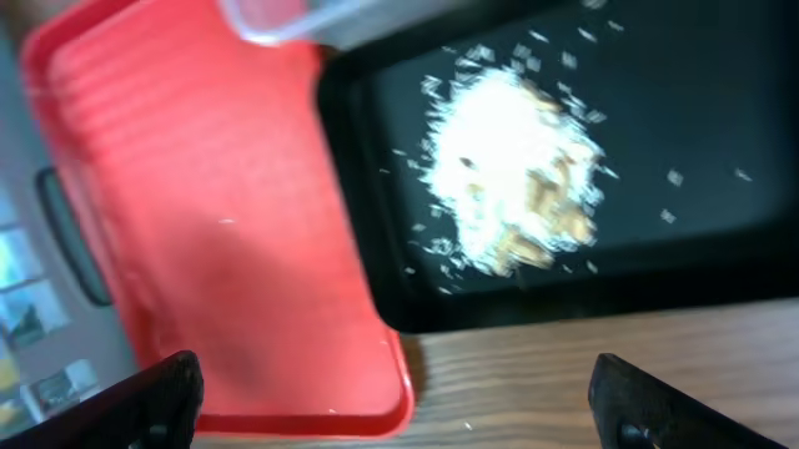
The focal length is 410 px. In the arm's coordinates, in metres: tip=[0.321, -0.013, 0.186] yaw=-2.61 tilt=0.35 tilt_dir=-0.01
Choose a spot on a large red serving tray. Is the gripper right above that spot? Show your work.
Large red serving tray: at (189, 187)
Going straight down, the gripper lands at: (482, 207)
Gap right in the picture ~ -0.256 m
Gap up in the picture ~ -0.001 m
Picture right, in the arm's axes = (cos(yaw), sin(yaw)) = (cos(-2.61), sin(-2.61)) = (-0.862, -0.507)
Picture up, in the arm's axes = (-sin(yaw), cos(yaw)) = (0.507, -0.862)
Move = gap right * picture right + gap up * picture up = -0.256 * (-0.862, -0.507) + (-0.001) * (0.507, -0.862) = (0.220, 0.131) m
New position = tip + move = (0.321, -0.013) + (0.220, 0.131) = (0.541, 0.118) m
Distance to move = sqrt(0.220**2 + 0.131**2) = 0.256 m
Lined up (within 0.02 m)? 0.256 >= 0.02, so no
